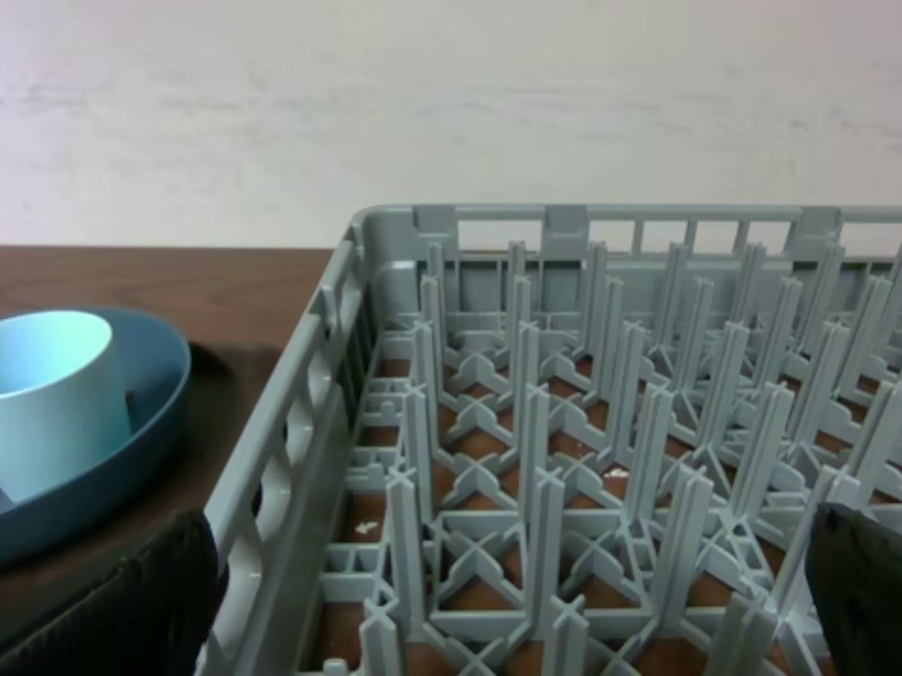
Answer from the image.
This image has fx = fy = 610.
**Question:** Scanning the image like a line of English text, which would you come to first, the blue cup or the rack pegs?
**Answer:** the blue cup

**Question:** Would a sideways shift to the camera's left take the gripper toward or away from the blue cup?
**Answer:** toward

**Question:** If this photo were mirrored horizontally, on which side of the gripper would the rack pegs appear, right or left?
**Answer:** left

